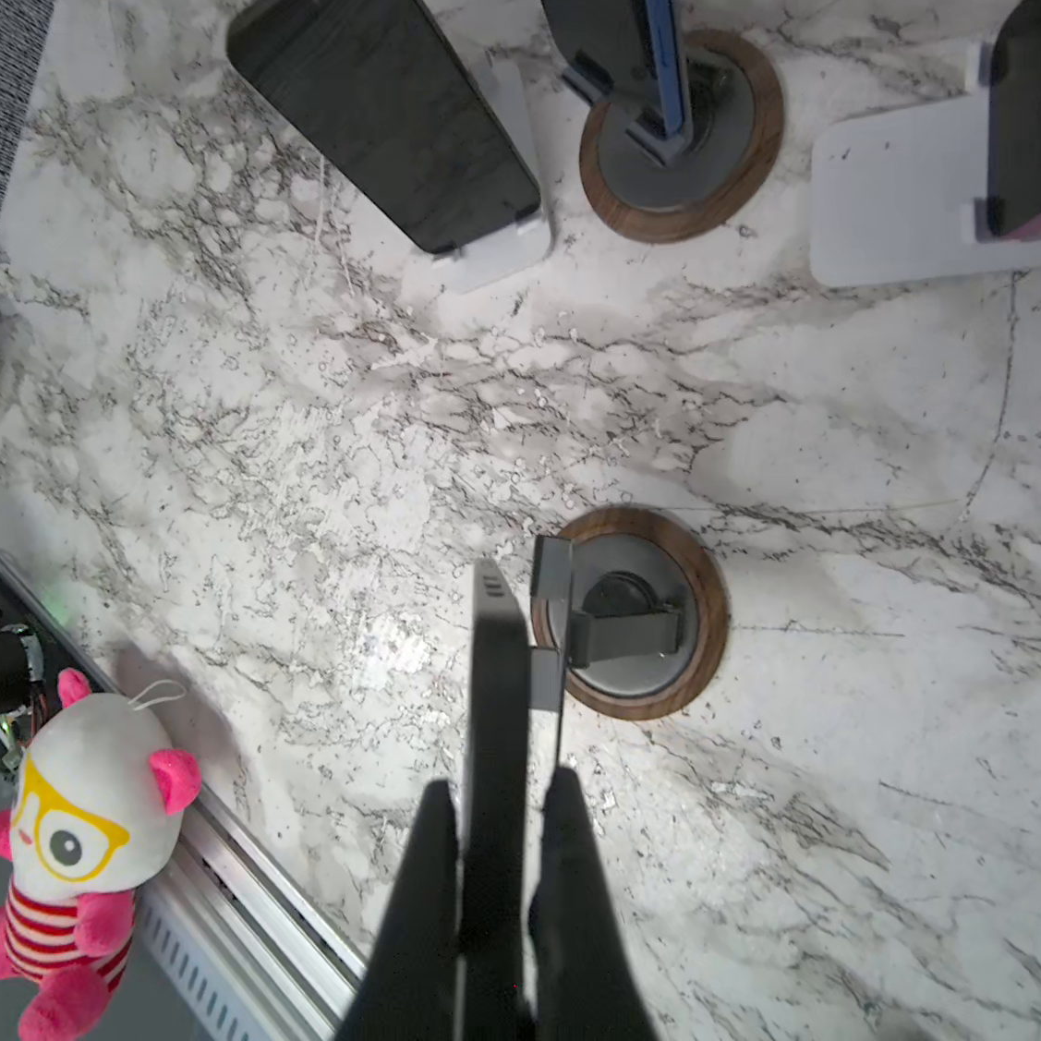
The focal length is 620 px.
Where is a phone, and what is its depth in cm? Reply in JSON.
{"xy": [340, 50], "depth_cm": 23.0}
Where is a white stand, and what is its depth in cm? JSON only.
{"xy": [900, 169], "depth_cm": 25.2}
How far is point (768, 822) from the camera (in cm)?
26.9
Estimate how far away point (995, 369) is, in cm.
24.1
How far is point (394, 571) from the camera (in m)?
0.36
